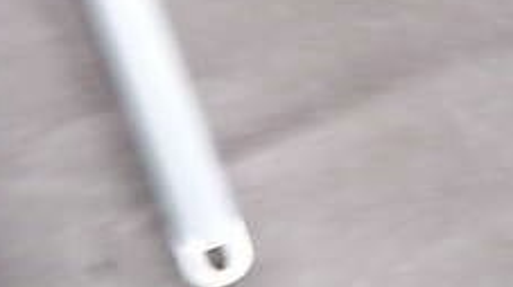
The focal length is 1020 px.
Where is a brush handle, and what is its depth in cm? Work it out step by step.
Pixel: (213, 249)
Edges: (109, 64), (174, 41)
Size in the image = √((174 − 109)² + (64 − 41)²) = 69 px
Real size ≈ 2.3 cm
Depth = focal length × real size / size in the image = 1020 × 2.3 / 69 = 34.0 cm
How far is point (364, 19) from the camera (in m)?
0.385
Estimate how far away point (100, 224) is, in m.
0.323
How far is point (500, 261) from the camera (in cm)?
37.1
